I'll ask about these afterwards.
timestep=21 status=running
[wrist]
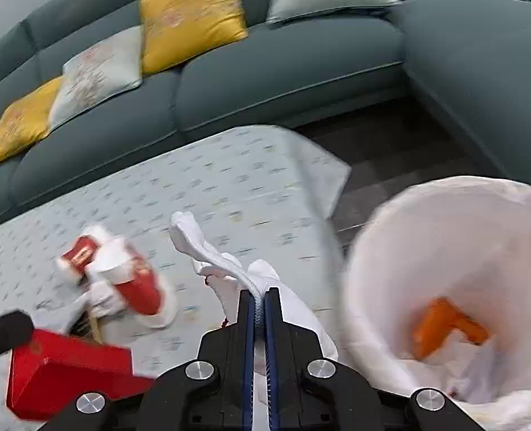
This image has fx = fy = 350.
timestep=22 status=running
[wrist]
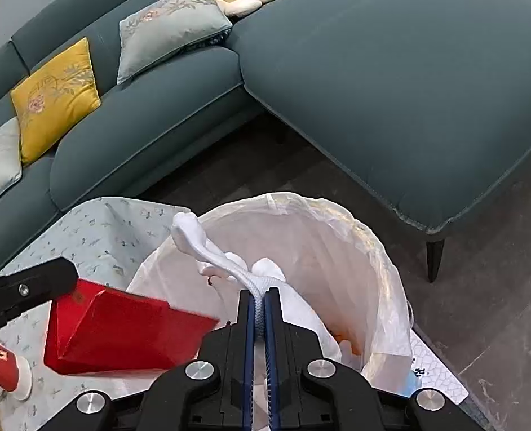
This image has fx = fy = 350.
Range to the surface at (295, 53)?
71.0 cm

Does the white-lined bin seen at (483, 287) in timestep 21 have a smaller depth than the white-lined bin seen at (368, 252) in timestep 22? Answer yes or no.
no

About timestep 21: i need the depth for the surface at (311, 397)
7.4 cm

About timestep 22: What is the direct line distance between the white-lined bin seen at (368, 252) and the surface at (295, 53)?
59.1 cm

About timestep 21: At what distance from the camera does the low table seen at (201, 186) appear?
49.5 cm

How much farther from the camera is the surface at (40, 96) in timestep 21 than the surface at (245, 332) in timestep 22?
110.3 cm

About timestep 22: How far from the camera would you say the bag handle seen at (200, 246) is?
13.1 cm

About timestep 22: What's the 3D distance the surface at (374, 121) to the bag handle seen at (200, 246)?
44.1 cm

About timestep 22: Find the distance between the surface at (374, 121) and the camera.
49.9 cm

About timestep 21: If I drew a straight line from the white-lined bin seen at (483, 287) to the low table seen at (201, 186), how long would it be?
41.2 cm

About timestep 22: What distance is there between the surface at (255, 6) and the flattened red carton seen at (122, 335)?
131.1 cm

